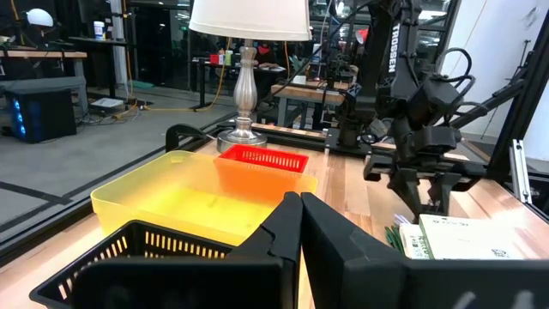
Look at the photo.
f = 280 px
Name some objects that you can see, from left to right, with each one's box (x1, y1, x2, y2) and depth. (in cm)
wooden workbench: [0, 142, 549, 309]; 49.7 cm
black computer tower: [6, 90, 76, 143]; 268.6 cm
black plastic basket: [29, 221, 234, 309]; 30.0 cm
yellow plastic bin: [91, 151, 317, 245]; 46.6 cm
table lamp: [190, 0, 311, 153]; 50.1 cm
red plastic basket: [220, 144, 309, 173]; 57.9 cm
wooden workbench: [271, 82, 348, 128]; 200.6 cm
white book: [399, 223, 430, 259]; 33.4 cm
white book: [419, 215, 522, 259]; 31.7 cm

